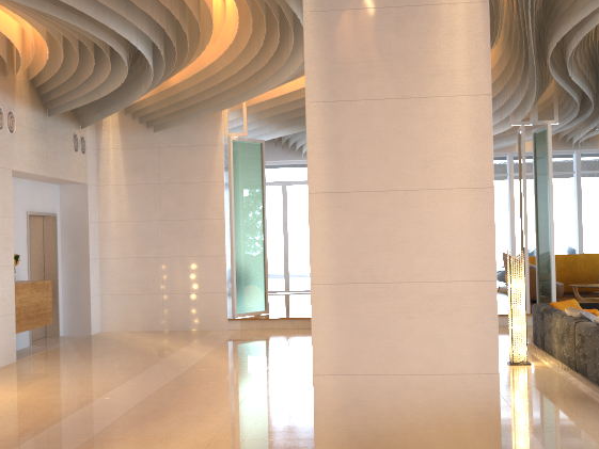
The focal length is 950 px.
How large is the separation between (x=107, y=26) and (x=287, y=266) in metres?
15.2

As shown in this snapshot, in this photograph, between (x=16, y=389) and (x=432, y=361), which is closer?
(x=432, y=361)

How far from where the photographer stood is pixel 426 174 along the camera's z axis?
6.46 m

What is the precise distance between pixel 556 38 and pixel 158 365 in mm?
6122

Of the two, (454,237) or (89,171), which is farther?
(89,171)

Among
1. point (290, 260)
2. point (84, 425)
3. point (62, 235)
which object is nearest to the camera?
point (84, 425)

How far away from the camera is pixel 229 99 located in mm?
13803

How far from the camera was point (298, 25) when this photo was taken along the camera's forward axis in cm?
1063

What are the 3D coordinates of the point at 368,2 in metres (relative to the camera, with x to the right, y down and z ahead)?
(0.47, -1.51, 6.50)

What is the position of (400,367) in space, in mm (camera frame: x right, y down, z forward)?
(684, 969, 6454)

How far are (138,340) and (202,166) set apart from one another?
338 centimetres

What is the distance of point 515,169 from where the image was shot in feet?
77.0

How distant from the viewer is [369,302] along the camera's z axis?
255 inches

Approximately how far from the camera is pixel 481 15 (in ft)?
21.1

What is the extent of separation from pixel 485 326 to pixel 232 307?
10.4 meters

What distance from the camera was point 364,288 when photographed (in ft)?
21.3

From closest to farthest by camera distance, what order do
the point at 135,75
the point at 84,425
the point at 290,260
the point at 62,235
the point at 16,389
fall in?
1. the point at 84,425
2. the point at 16,389
3. the point at 135,75
4. the point at 62,235
5. the point at 290,260

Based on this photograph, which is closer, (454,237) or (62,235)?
(454,237)

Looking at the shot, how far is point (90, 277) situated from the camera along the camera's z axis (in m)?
16.1

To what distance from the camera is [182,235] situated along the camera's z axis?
1656 cm

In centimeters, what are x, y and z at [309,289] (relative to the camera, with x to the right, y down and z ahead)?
(23, 164, 2380)

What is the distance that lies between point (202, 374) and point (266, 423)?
123 inches

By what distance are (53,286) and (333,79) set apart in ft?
34.6
